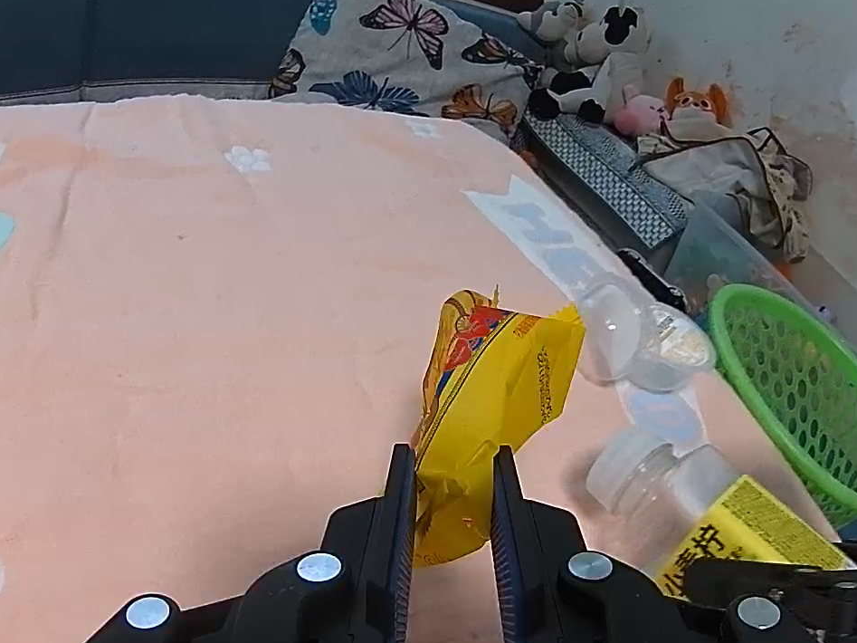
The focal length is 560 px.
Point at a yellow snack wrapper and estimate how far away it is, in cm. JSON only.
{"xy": [499, 375], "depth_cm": 12.7}
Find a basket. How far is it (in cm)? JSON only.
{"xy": [811, 395], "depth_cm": 52.4}
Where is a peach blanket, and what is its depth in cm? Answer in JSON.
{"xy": [42, 366], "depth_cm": 20.9}
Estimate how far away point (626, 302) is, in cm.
31.1
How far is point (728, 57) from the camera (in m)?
1.10
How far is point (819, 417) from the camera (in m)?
0.52
